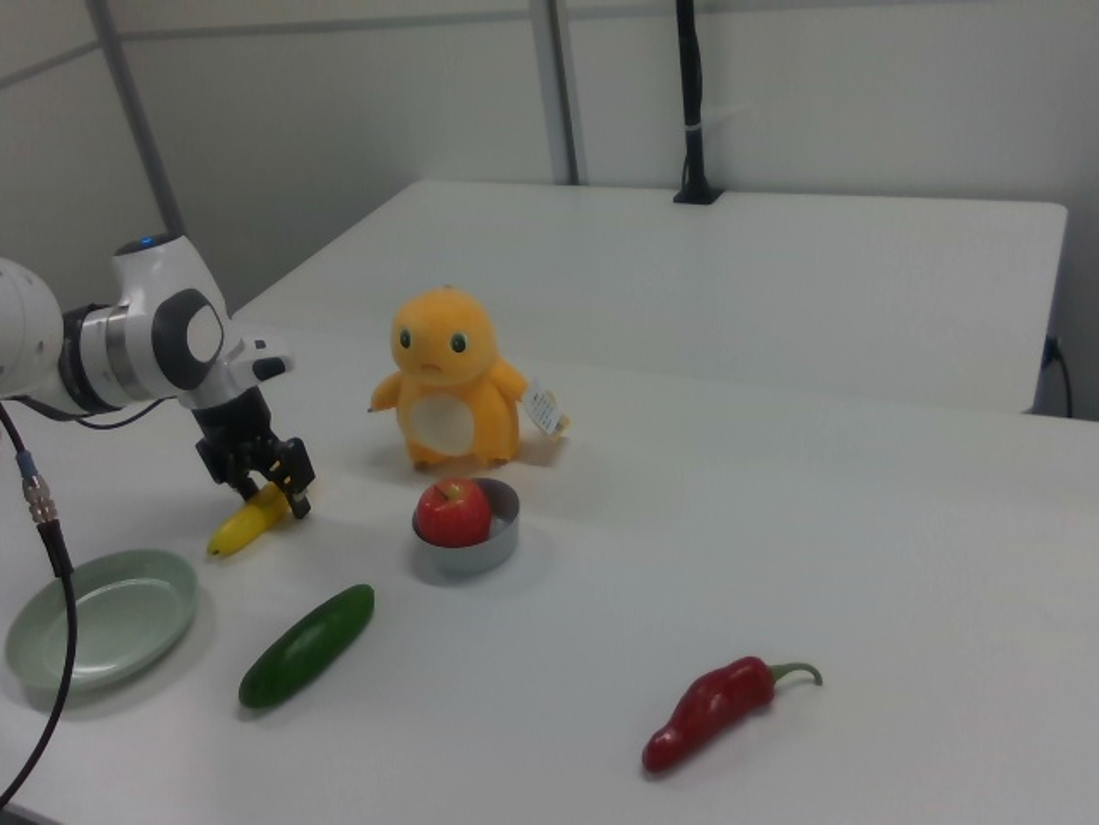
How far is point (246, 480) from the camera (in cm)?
123.2
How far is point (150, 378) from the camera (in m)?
0.98
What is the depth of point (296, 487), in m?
1.17
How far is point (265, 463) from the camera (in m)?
1.17
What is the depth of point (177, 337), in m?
0.98
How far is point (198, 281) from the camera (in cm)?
105.4
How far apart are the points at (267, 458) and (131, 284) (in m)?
0.25
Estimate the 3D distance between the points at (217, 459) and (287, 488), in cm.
10.4
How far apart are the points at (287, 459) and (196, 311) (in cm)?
21.1
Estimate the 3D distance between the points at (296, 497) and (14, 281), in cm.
48.7
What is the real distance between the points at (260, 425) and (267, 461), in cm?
4.6
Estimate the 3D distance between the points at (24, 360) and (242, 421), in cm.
38.0
